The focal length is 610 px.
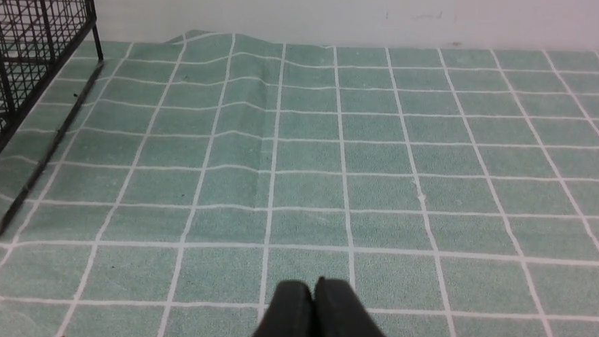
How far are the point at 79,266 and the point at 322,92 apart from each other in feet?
0.833

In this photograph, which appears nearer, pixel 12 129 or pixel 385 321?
pixel 385 321

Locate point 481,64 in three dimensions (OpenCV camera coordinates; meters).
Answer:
(0.169, -0.097, 0.573)

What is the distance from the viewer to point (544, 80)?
54.9 centimetres

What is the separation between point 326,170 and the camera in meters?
0.432

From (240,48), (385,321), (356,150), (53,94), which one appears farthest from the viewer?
(240,48)

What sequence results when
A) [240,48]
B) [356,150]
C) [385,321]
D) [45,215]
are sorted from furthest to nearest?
1. [240,48]
2. [356,150]
3. [45,215]
4. [385,321]

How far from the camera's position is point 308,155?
445mm

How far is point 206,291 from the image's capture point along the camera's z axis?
0.338 metres

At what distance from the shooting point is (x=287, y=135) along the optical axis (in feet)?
1.529

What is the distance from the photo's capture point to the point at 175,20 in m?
0.585

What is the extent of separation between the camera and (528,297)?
34.6cm

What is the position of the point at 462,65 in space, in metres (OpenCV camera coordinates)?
(0.150, -0.095, 0.570)

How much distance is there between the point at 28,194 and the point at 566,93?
1.419 feet

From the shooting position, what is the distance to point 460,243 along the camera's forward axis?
0.378m

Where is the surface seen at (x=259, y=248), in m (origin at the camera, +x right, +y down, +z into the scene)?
(-0.024, 0.048, 0.367)

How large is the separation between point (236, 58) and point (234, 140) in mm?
126

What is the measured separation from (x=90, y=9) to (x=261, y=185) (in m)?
0.234

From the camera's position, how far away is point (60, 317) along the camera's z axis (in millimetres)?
320

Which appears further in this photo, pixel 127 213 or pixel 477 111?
pixel 477 111

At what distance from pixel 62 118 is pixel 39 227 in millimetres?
127

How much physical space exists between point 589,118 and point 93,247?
39.1cm

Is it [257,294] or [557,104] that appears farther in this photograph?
[557,104]
